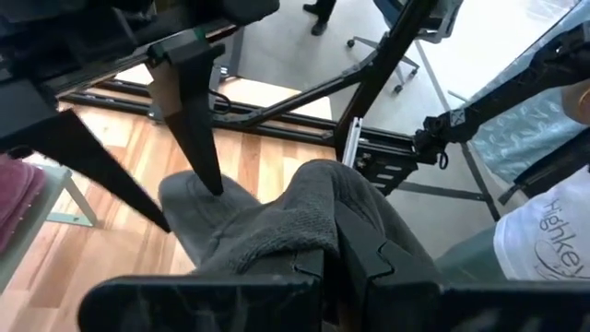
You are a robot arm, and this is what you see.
When pixel (x=401, y=70) and pixel (x=349, y=263) are compared by camera distance, the farther is pixel (x=401, y=70).
Measured in 3D, the distance from pixel (x=410, y=75) to pixel (x=349, y=263) is 296.6 cm.
From the viewpoint of this photo, pixel (x=119, y=39) is 12.4 cm away.
From the viewpoint of this photo, pixel (x=410, y=75) is 271.4 cm away.
The distance between the lens and pixel (x=425, y=153) is 76.9 cm.
In this image, the depth of pixel (x=441, y=65) is roughly 302.1 cm.
The real-world distance between pixel (x=119, y=39) and pixel (x=425, y=153) is approximately 76.2 cm.
